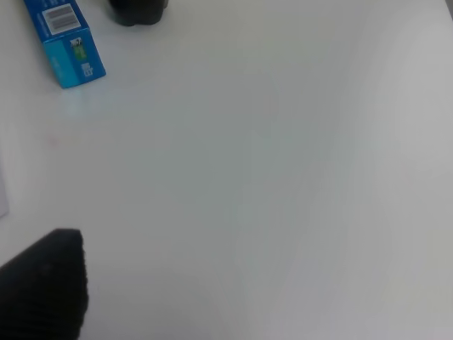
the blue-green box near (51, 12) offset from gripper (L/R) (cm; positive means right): -18.6
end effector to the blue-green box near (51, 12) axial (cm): 35.8
